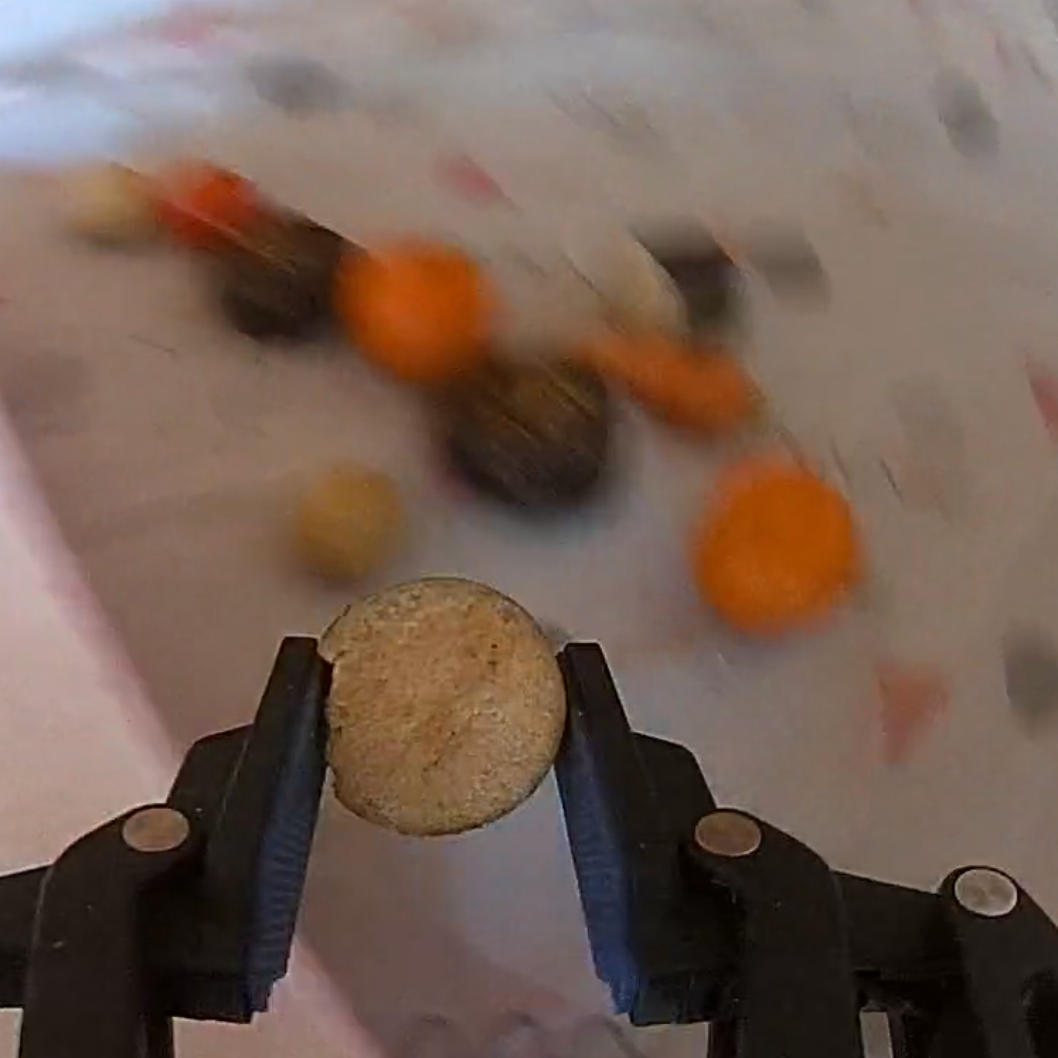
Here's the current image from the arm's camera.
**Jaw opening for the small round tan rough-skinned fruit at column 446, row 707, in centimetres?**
~2.9 centimetres

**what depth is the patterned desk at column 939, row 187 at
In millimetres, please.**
~341 millimetres

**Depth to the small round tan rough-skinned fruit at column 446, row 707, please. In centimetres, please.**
~10.2 centimetres

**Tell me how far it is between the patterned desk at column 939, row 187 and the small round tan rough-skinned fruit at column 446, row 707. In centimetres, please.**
~36.2 centimetres

